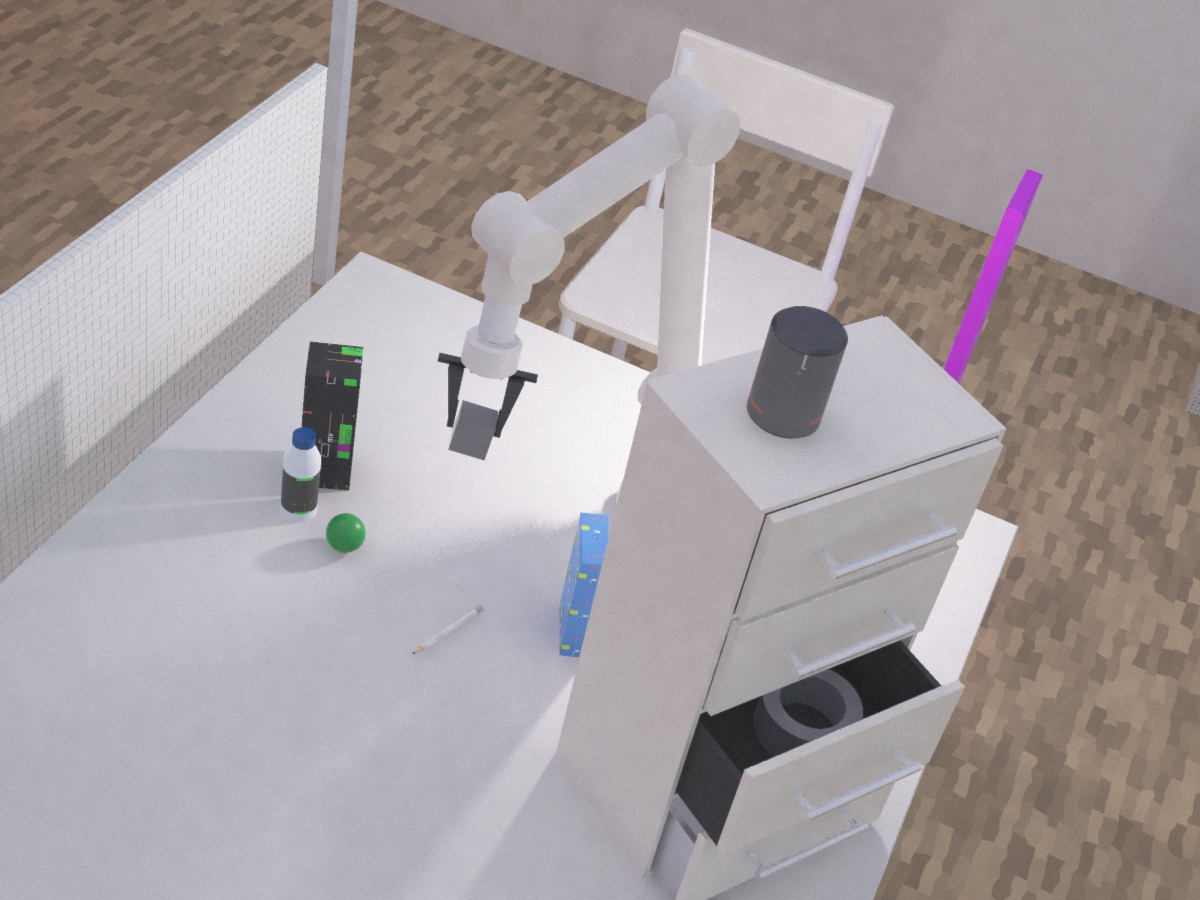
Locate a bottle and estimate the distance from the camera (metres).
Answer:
[300,477], 2.225 metres

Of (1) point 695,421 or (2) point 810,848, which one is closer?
(1) point 695,421

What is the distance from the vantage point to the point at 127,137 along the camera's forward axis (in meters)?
4.139

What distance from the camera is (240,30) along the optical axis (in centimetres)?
460.4

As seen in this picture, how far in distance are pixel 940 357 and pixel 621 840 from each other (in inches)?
90.59

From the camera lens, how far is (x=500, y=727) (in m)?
2.080

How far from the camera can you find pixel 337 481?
232.6 cm

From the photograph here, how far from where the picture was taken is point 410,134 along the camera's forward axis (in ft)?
14.319

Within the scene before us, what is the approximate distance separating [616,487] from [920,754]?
677 mm

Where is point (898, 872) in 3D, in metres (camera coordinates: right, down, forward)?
(0.504, 0.713, 2.906)

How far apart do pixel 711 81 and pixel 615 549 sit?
163.8 cm

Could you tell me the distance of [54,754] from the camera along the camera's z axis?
1.942 meters

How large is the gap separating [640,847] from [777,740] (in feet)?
0.655

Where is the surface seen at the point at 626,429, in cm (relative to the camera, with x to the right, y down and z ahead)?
(3.9, -3.0, 253.5)

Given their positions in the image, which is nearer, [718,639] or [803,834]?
[718,639]

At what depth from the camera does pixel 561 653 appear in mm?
2179

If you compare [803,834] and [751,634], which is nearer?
[751,634]

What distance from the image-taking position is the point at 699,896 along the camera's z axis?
1.920 meters

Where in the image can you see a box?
[333, 408]
